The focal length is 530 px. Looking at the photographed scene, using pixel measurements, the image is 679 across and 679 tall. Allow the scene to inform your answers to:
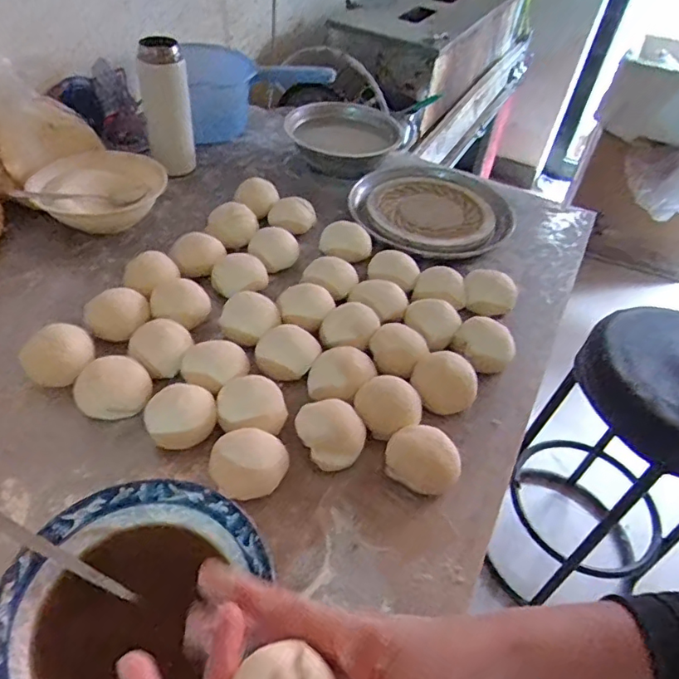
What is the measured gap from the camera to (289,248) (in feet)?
2.180

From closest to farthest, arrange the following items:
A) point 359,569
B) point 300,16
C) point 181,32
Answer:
point 359,569 → point 181,32 → point 300,16

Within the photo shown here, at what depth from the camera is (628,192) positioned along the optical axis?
2.024 metres

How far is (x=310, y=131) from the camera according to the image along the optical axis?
0.879 m

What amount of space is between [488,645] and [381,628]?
0.056m

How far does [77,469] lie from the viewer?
458 millimetres

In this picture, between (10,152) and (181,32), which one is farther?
(181,32)

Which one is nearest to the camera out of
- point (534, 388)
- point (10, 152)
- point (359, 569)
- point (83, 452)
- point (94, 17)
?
point (359, 569)

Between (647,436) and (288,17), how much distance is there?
1.165 meters

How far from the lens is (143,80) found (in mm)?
715

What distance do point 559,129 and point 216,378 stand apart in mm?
2203

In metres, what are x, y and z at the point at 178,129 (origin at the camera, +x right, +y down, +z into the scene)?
(-0.229, -0.298, 0.749)

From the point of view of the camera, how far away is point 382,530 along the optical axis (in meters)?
0.443

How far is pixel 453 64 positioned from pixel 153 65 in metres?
0.785

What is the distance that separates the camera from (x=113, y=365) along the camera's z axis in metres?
0.497

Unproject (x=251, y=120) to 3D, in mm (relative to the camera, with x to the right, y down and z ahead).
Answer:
(-159, -397, 961)

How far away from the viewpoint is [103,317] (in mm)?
546

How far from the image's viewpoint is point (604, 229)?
2170mm

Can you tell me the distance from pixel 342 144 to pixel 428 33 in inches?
16.90

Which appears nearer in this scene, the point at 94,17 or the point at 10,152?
the point at 10,152

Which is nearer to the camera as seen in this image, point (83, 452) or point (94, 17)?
point (83, 452)

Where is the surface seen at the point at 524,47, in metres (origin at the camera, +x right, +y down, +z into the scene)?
(0.603, -0.954, 1.742)

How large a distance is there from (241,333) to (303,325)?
0.068m
